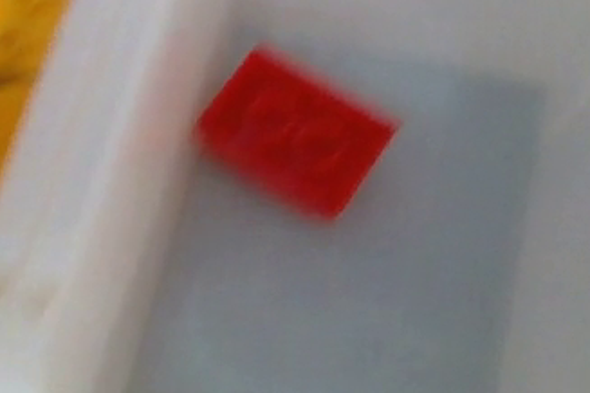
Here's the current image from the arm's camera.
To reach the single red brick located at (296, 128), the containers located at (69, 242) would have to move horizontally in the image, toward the right.
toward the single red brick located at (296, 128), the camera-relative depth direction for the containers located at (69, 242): farther
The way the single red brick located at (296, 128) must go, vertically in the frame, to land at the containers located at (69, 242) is down.
